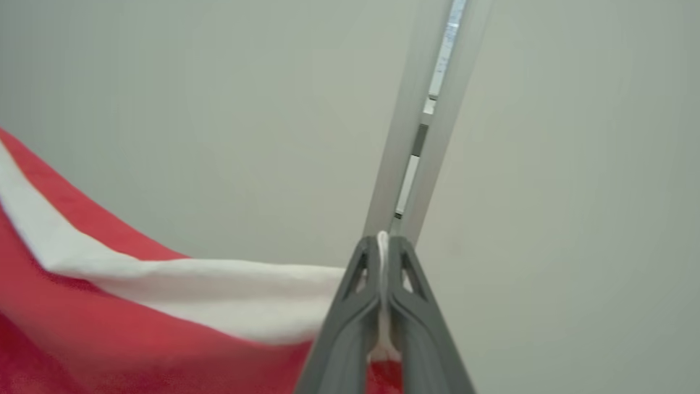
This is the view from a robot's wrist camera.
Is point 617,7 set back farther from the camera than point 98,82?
No.
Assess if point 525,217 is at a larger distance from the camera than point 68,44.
No.
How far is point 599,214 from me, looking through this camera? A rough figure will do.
Around 411 mm.
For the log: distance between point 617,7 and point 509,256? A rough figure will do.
Around 311 mm.
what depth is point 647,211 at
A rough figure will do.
Around 392 mm.
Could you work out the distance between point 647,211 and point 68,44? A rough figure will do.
Around 988 mm.
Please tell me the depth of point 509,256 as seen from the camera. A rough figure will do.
Around 455 mm.
